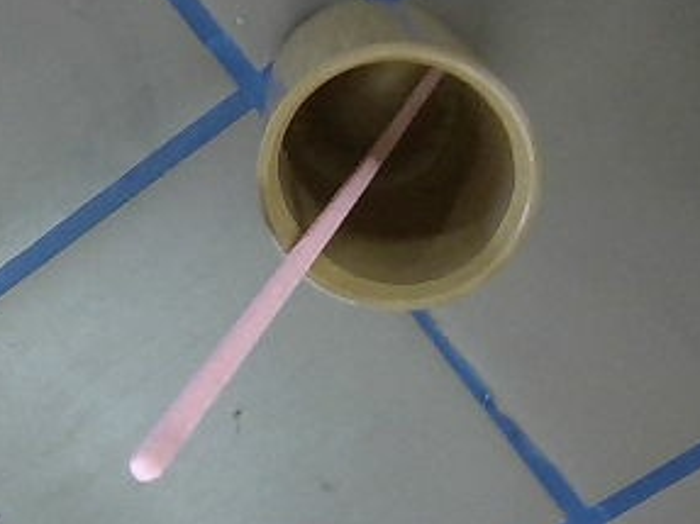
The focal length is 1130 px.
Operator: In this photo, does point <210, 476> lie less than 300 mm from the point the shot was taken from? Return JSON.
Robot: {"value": false}
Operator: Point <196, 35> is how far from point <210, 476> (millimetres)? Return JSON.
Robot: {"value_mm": 198}
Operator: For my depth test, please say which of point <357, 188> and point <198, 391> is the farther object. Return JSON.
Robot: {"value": "point <357, 188>"}
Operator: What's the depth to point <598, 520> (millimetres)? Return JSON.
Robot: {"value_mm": 523}
